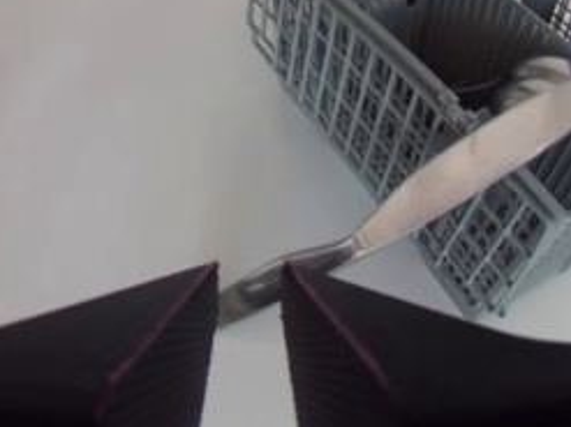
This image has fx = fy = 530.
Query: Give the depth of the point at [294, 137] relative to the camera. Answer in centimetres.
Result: 33.3 cm
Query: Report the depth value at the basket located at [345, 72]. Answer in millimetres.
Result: 257 mm
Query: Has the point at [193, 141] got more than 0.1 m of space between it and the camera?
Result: yes
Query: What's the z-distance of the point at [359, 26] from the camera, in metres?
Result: 0.225 m
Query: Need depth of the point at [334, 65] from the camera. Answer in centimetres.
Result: 26.5 cm
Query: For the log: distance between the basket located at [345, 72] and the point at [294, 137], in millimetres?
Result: 83 mm
